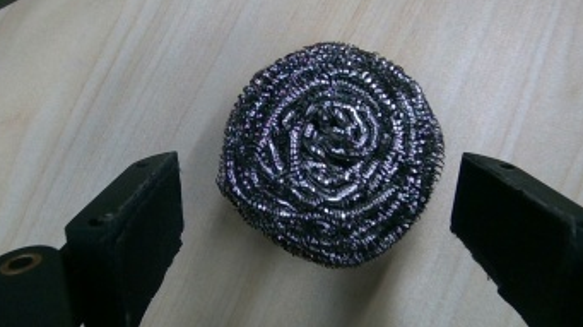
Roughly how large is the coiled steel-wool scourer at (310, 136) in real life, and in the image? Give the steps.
Real span ≈ 5.3 cm
Endpoints: (244, 92), (422, 211)
Span in the image = √((422 − 244)² + (211 − 92)²) = 214 px
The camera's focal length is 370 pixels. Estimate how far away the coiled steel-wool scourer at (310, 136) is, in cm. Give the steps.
Depth = focal length × real span / span in the image = 370 × 5.3 / 214 = 9.2 cm
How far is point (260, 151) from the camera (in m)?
0.09
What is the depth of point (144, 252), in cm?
7.5
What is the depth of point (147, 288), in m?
0.08
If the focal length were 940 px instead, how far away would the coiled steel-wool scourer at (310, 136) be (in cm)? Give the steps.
Depth = focal length × real span / span in the image = 940 × 5.3 / 214 = 23.3 cm
